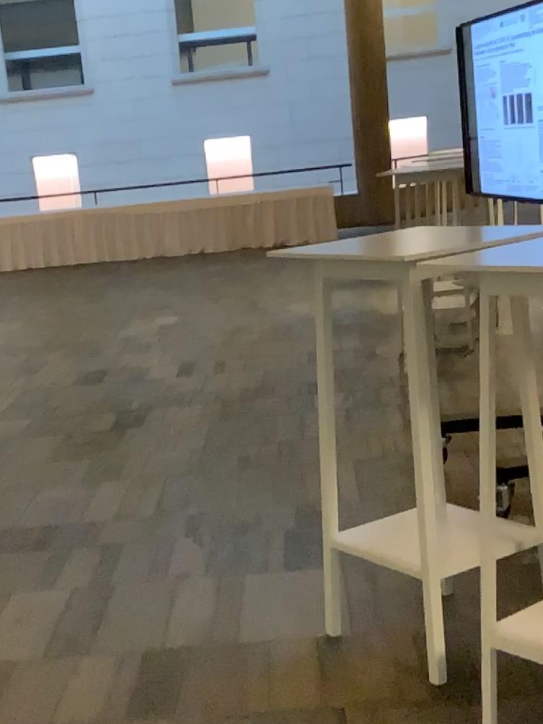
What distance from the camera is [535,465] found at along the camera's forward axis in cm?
294

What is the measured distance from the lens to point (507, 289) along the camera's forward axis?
2.76 meters

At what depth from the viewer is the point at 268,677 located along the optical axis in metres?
3.43

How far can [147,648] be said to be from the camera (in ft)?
12.1

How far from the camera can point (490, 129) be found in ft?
16.5

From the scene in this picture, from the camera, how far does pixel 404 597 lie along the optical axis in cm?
381

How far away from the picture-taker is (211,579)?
422 cm

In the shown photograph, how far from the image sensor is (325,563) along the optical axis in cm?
355
